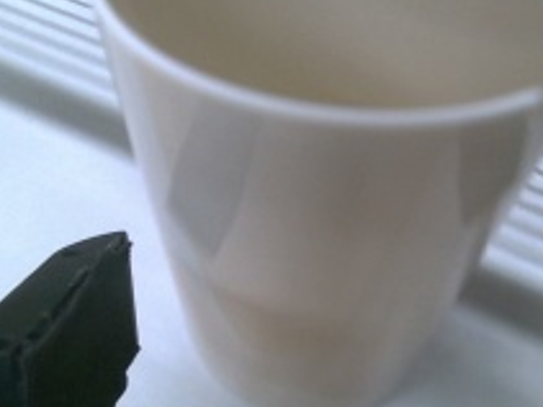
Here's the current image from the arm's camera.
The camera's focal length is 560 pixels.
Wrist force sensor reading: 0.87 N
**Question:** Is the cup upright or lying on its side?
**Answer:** The cup is standing upright.

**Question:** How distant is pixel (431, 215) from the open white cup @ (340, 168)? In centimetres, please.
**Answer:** 1.7cm

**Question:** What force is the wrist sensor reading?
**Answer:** 0.87 N

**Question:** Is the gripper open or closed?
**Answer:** It can't be told for sure, as only one dark finger-like part is visible at the edge.

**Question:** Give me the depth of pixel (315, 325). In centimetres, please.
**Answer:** 9.8cm

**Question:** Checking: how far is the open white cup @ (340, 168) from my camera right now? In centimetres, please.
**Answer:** 6.5cm

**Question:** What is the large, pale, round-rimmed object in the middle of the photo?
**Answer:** A white cup

